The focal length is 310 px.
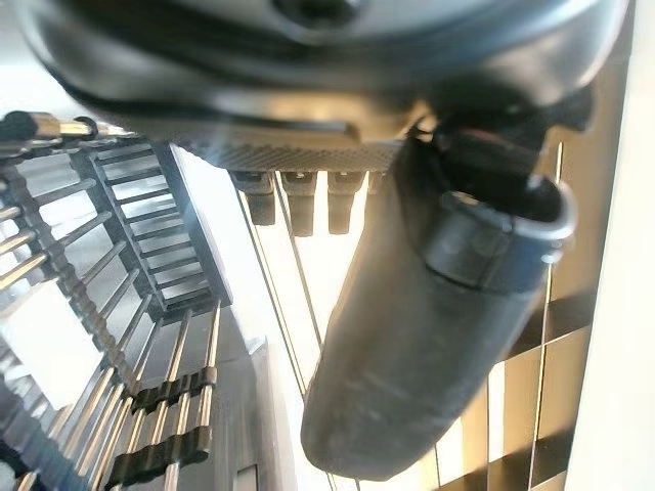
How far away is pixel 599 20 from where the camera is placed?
0.132 feet

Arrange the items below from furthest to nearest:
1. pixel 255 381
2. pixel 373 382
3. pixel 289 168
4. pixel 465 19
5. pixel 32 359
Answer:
1. pixel 255 381
2. pixel 32 359
3. pixel 289 168
4. pixel 373 382
5. pixel 465 19

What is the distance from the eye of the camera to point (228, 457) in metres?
0.298

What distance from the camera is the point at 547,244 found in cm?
4.8

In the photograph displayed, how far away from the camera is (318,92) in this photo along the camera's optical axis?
49 mm

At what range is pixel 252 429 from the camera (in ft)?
1.058

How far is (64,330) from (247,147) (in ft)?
0.676

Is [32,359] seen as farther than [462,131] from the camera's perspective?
Yes

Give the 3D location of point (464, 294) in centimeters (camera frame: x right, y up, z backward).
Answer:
(2.0, -0.6, -5.1)

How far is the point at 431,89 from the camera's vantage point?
0.048m

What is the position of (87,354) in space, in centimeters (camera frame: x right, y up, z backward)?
(-16.6, -6.2, -20.6)

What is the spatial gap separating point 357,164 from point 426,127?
0.033 m

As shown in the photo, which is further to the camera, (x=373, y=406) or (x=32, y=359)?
(x=32, y=359)

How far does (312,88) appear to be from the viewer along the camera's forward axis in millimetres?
48

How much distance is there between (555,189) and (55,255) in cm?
28.3

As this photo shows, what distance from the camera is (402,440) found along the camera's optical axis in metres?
0.069

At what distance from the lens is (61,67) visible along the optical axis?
4.6 cm

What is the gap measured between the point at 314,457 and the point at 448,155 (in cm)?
8.1

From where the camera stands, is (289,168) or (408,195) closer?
(408,195)

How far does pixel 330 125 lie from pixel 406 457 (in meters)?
0.074

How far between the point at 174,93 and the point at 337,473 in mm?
92

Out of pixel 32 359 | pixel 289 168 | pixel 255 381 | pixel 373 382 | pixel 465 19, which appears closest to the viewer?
pixel 465 19

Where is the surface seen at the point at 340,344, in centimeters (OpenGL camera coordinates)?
(0.0, -1.8, -6.5)
